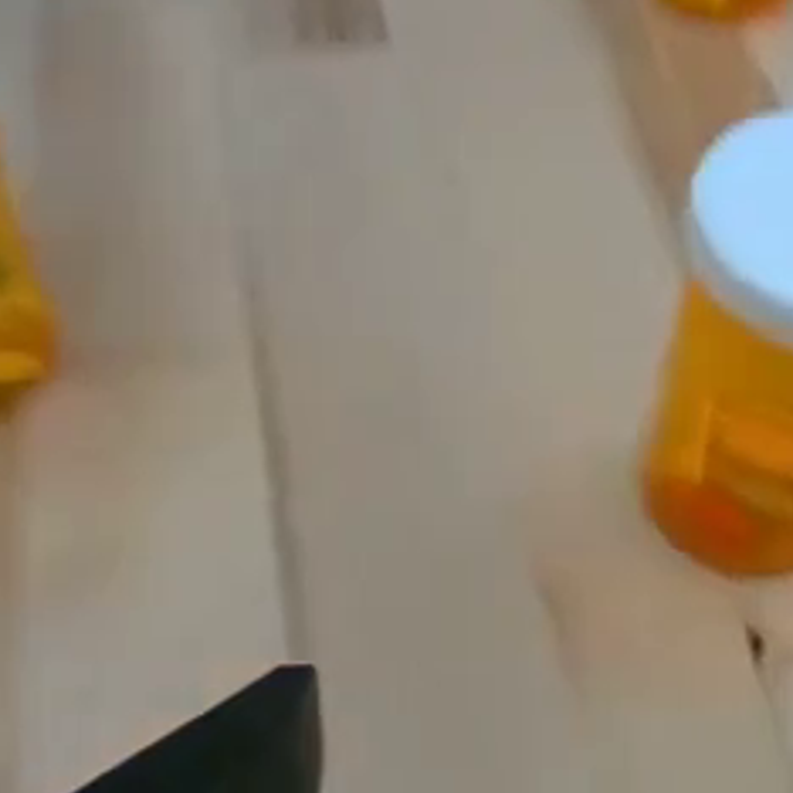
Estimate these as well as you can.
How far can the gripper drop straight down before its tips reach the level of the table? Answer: ~66 millimetres
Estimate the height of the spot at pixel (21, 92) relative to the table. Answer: ~0 millimetres
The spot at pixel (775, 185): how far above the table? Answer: ~67 millimetres
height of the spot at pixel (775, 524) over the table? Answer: ~16 millimetres
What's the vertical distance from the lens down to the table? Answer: ~168 millimetres
